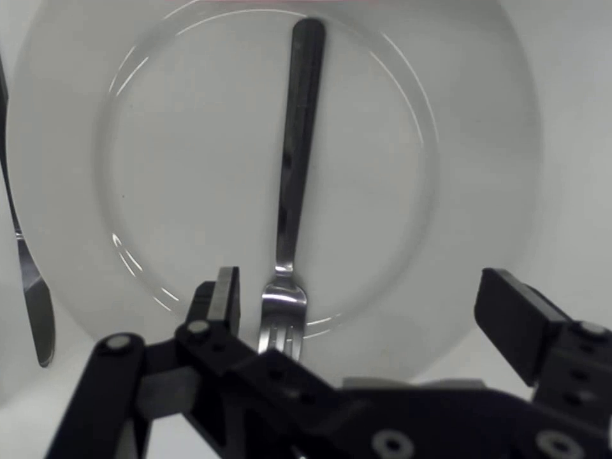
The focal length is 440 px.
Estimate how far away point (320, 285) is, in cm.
23.8
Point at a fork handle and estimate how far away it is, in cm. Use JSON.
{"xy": [309, 29], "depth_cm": 20.3}
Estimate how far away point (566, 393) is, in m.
0.09
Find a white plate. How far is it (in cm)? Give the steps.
Location: (145, 116)
Edges: (13, 190), (535, 190)
Span in pixels = 535 − 13 = 522 px
Actual span ≈ 25.6 cm
Depth = focal length × actual span / span in pixels = 440 × 25.6 / 522 = 21.6 cm
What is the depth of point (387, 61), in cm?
20.3
